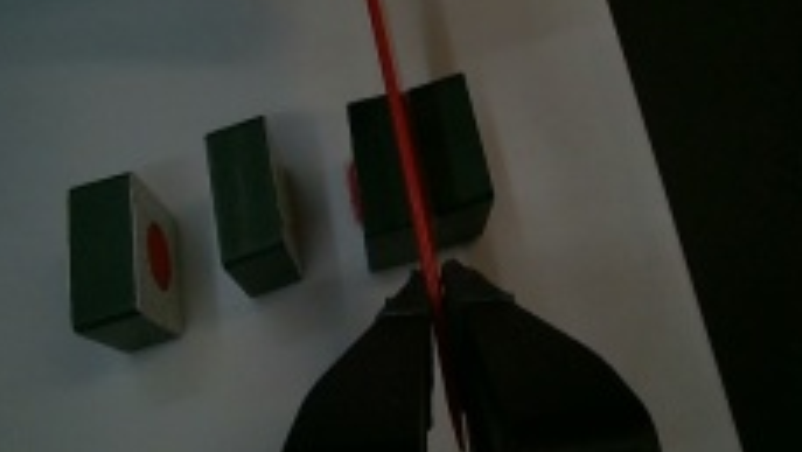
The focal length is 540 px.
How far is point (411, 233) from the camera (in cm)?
16.7
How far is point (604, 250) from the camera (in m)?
0.201
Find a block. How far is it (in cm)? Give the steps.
Pixel: (124, 243)
Edge pixels: (73, 263), (178, 259)
Size in the image = √((178 - 73)² + (263 - 259)²) = 105 px
True size ≈ 3.4 cm
Distance from the camera = focal length × true size / size in the image = 540 × 3.4 / 105 = 17.5 cm
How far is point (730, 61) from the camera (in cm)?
22.4
